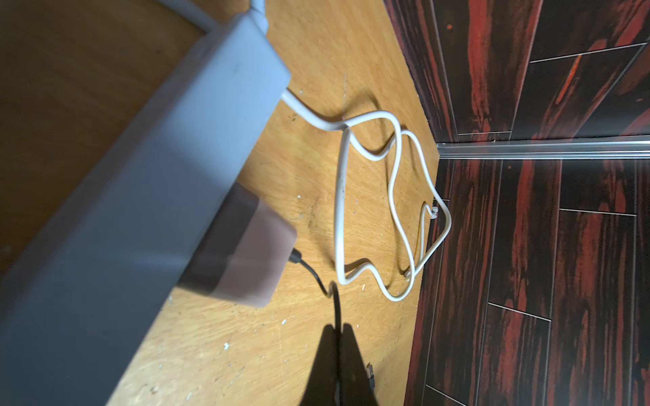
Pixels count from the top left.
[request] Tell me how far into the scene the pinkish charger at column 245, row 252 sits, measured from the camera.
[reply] 9.0cm
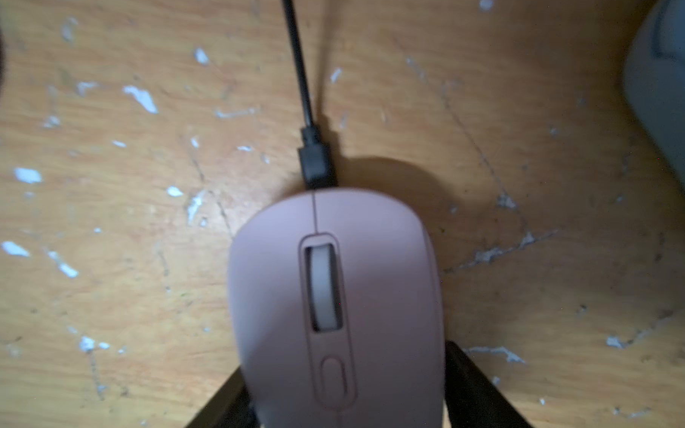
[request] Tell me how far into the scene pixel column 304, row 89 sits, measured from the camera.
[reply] 7.2cm
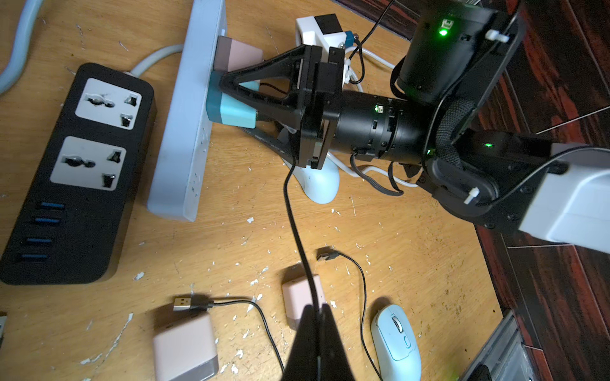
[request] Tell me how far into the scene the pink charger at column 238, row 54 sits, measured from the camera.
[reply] 21.0cm
